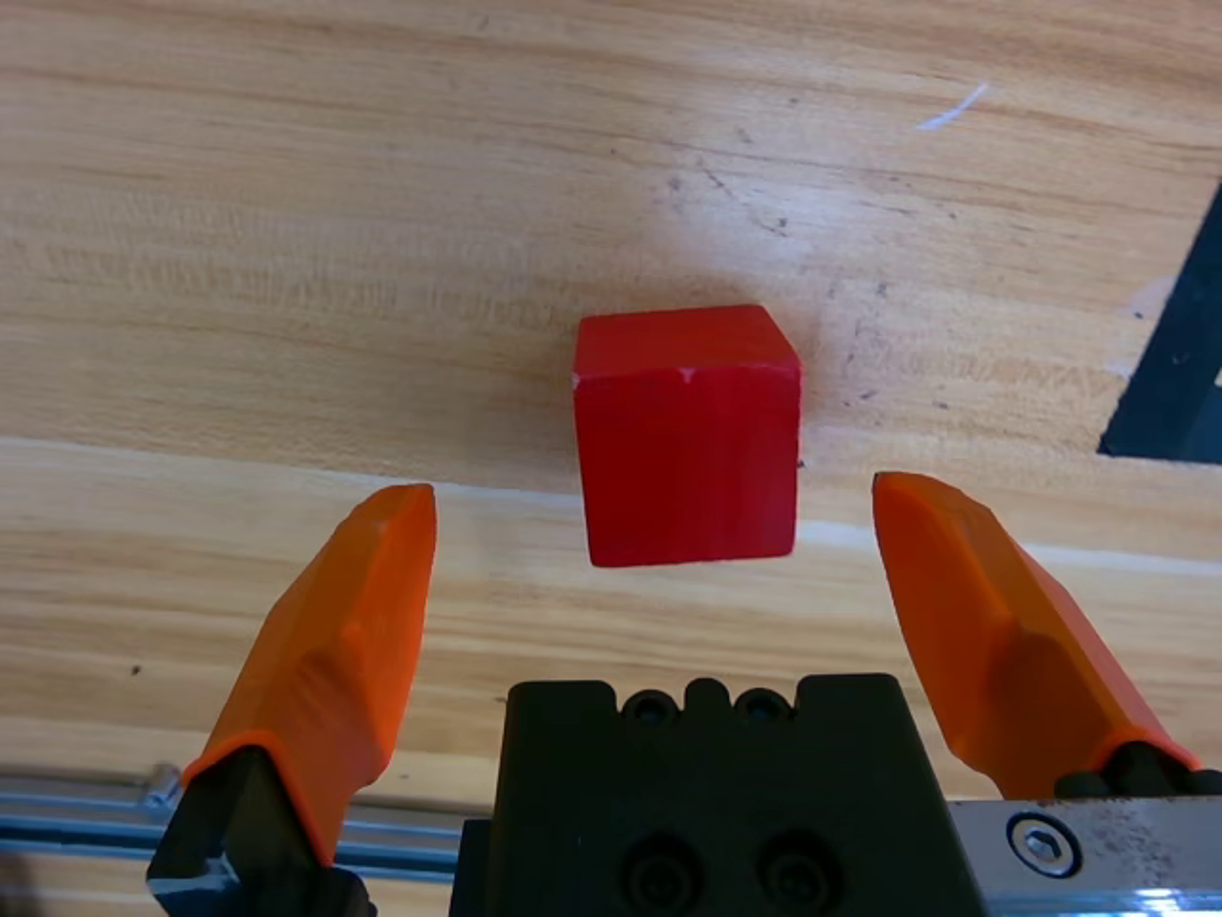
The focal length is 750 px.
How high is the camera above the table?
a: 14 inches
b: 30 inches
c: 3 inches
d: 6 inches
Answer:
d
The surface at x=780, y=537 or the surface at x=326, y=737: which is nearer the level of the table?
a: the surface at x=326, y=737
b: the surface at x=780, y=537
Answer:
b
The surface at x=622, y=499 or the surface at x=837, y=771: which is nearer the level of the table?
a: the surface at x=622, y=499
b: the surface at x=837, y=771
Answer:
a
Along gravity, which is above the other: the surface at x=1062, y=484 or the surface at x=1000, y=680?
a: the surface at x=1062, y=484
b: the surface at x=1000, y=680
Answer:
b
